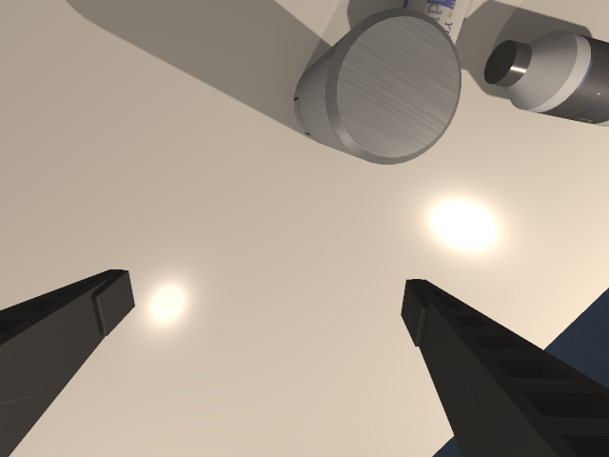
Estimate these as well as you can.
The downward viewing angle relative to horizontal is 68 degrees.
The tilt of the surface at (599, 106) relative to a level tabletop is 42 degrees.
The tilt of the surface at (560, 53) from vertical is 53 degrees.
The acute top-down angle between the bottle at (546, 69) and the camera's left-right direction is 9 degrees.
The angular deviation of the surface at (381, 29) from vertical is 90 degrees.
